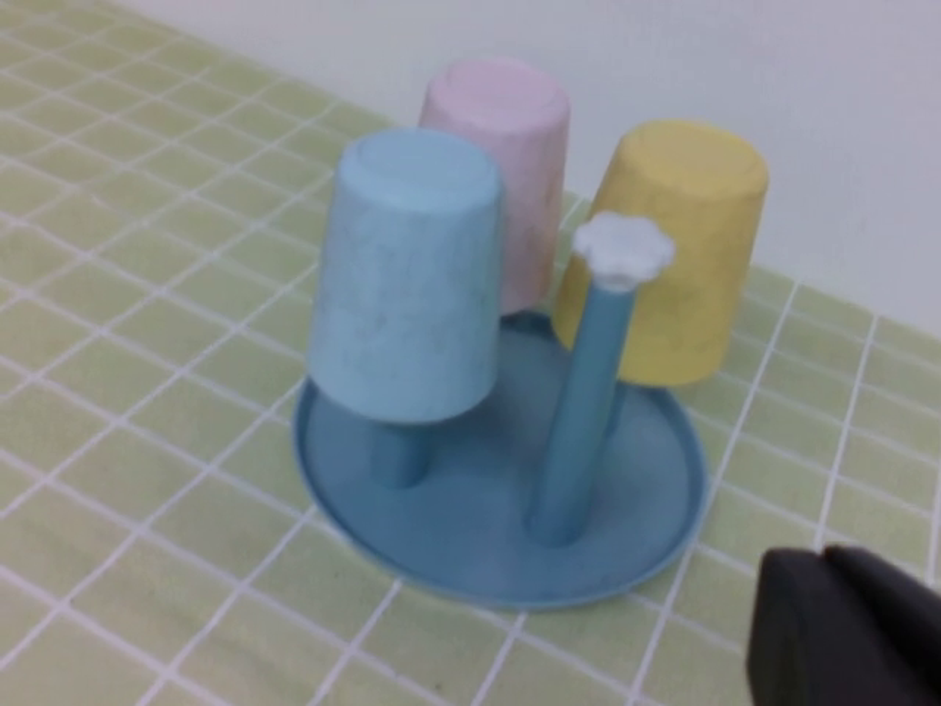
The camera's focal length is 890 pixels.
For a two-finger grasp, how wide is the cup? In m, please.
0.064
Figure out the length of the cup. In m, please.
0.107
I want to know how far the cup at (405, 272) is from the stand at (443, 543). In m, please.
0.128
